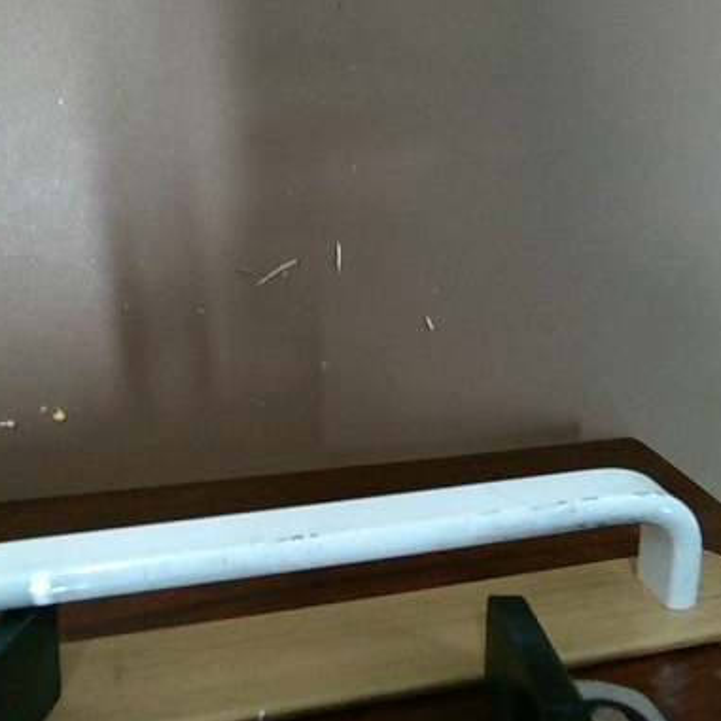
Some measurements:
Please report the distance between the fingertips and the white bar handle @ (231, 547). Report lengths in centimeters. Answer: ~3.5 cm
